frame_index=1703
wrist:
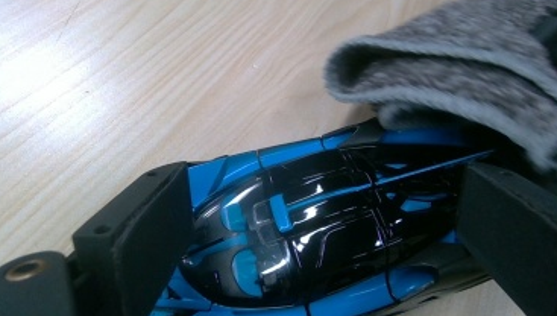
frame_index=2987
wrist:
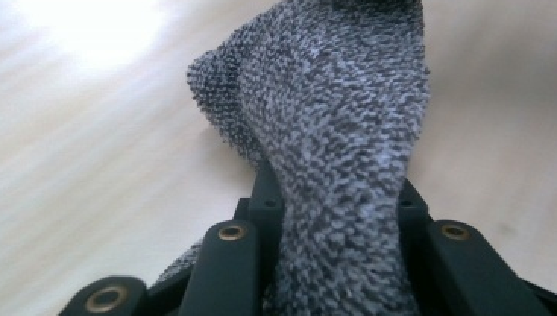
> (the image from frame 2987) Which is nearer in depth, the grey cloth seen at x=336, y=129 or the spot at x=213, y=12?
The grey cloth seen at x=336, y=129
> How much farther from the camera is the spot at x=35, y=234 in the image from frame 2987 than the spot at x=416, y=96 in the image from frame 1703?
2.4 centimeters
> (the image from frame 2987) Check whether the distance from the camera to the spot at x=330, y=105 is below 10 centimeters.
Yes
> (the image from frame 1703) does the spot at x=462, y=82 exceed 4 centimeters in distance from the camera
Yes
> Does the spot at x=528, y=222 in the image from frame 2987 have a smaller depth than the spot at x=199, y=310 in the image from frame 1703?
No
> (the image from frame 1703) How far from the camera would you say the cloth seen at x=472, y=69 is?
Around 10.3 centimeters
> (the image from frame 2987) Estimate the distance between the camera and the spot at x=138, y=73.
Around 16.7 centimeters
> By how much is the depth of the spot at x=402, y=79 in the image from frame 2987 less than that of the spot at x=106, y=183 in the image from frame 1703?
6.5 centimeters
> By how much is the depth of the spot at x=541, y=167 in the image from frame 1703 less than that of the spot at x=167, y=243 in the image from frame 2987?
4.1 centimeters
